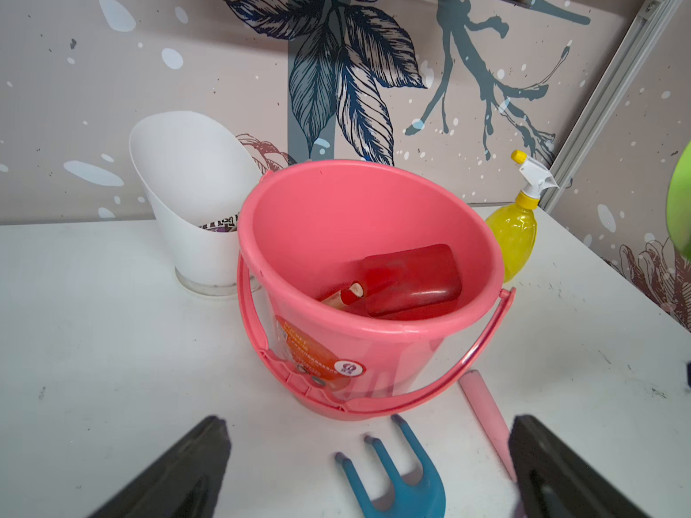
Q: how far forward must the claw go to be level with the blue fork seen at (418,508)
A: 6.7 cm from the fingertips.
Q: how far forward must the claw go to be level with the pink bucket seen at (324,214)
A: 24.4 cm from the fingertips.
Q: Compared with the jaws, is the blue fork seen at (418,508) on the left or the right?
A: Right, as far as I can tell.
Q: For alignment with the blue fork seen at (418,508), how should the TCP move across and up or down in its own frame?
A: Move the gripper 3.9 cm right and 19.0 cm down.
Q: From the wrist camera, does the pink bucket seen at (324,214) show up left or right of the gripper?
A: Left for the pink bucket seen at (324,214).
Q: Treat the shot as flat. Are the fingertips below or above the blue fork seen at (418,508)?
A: The fingertips appear above the blue fork seen at (418,508) in the shot.
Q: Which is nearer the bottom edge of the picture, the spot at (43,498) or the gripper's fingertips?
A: The spot at (43,498) is nearer the bottom of the picture than the gripper's fingertips.
